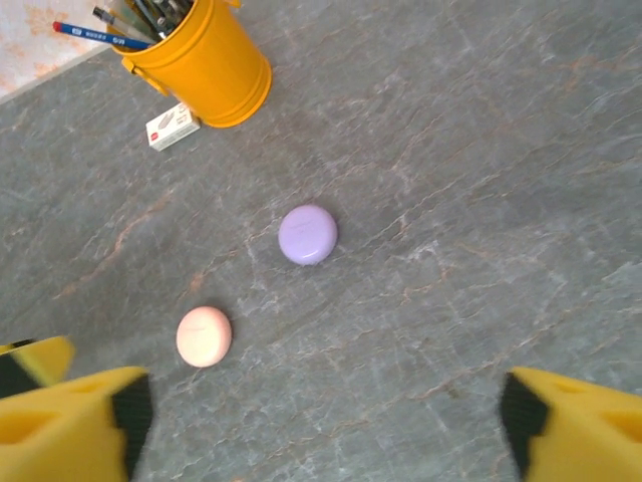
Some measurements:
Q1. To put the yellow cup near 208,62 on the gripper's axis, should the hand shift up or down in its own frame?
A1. up

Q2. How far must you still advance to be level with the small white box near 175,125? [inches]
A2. 13.6

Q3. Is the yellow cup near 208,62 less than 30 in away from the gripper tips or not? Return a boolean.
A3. true

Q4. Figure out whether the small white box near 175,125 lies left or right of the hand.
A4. left

